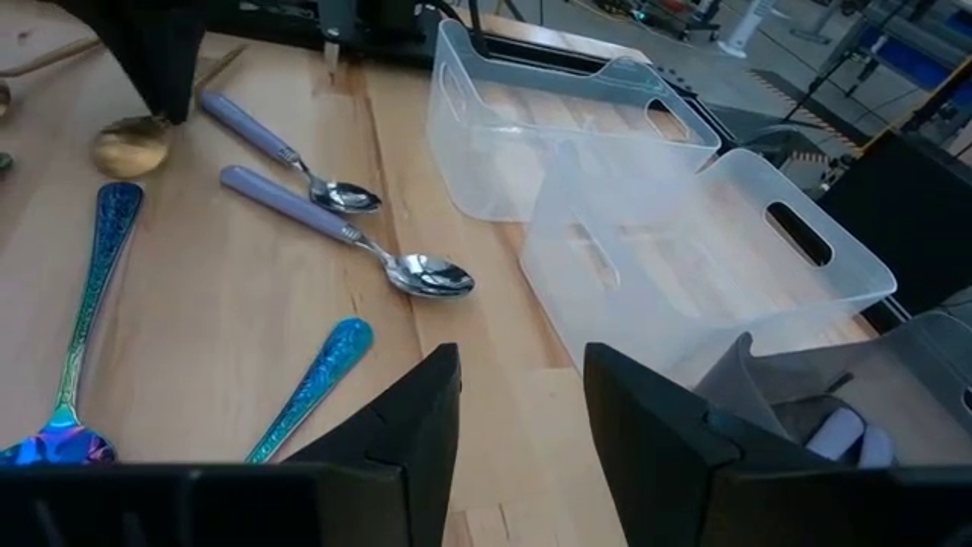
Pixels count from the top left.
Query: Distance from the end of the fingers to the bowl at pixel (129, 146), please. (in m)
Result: approx. 0.276m
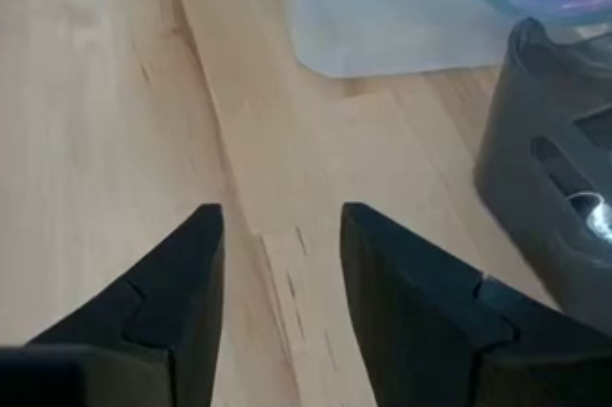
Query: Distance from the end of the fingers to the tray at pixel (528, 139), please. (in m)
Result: approx. 0.147m
